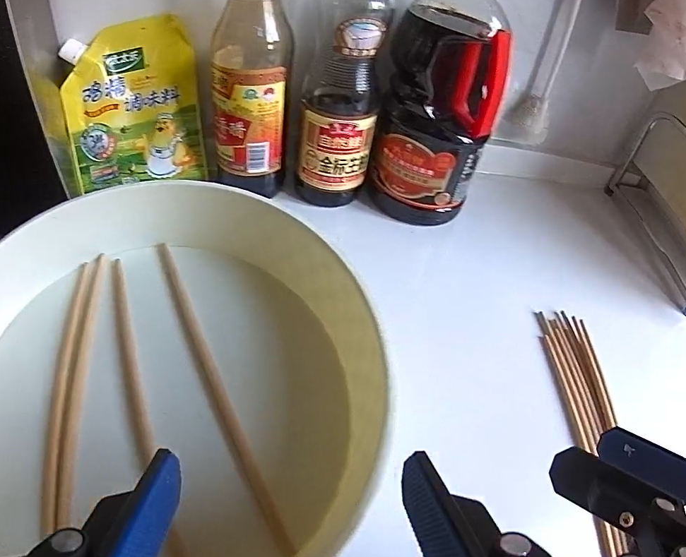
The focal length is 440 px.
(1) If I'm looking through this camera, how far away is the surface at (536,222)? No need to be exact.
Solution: approx. 46 cm
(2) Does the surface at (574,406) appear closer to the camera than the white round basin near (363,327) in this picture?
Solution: nope
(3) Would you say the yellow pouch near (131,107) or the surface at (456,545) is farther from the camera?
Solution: the yellow pouch near (131,107)
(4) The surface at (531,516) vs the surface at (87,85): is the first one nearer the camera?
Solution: yep
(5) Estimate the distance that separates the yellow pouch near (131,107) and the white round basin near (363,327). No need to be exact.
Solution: approx. 29 cm
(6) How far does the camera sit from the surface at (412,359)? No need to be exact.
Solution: approx. 31 cm
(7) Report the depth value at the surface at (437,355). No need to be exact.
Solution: approx. 32 cm
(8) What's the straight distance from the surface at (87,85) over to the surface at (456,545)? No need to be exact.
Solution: approx. 41 cm
